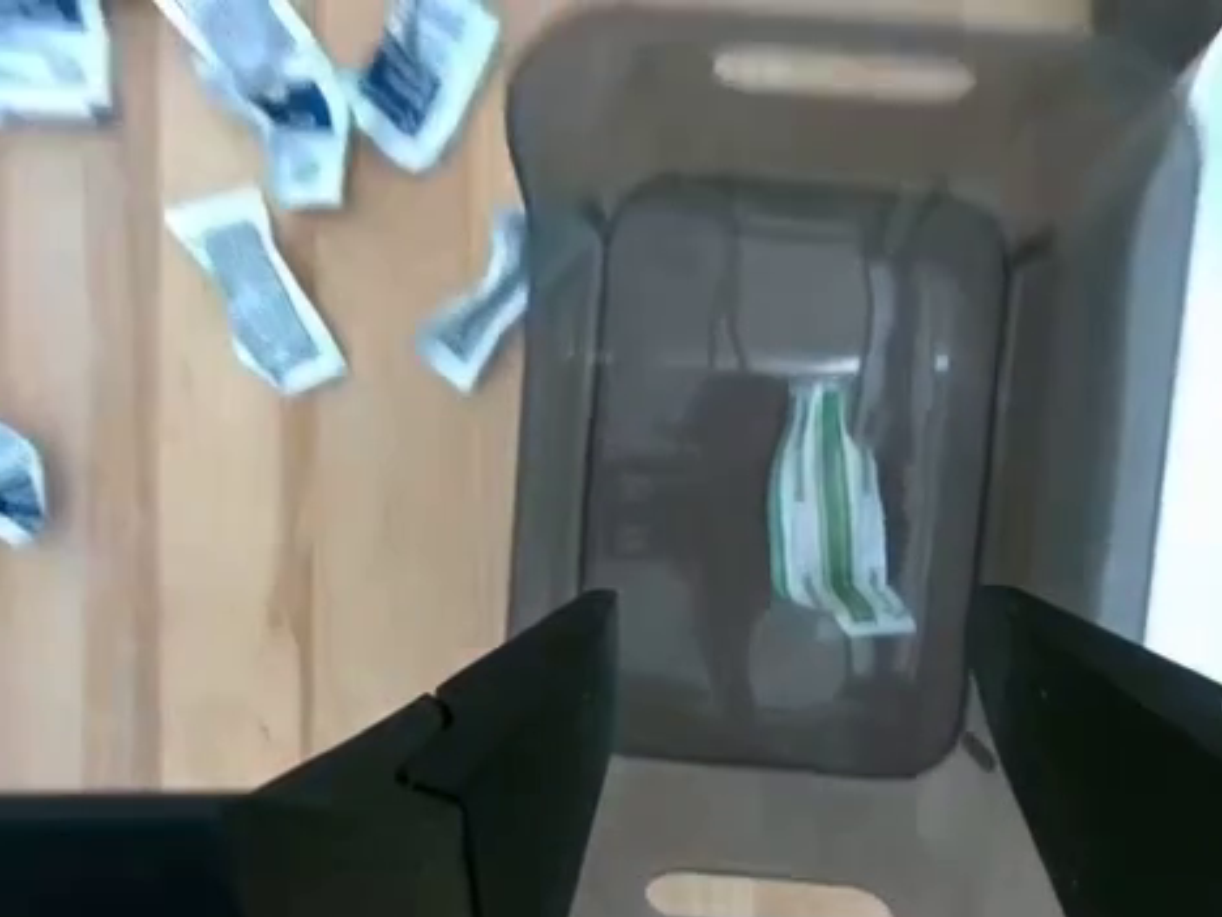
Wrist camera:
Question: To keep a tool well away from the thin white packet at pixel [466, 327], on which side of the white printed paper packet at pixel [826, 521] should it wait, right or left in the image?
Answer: Right

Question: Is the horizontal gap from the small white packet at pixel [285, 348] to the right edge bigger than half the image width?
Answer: Yes

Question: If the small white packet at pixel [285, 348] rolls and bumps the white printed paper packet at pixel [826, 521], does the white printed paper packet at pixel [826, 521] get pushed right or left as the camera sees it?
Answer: Right

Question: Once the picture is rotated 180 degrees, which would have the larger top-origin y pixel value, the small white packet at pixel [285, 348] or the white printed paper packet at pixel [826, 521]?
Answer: The small white packet

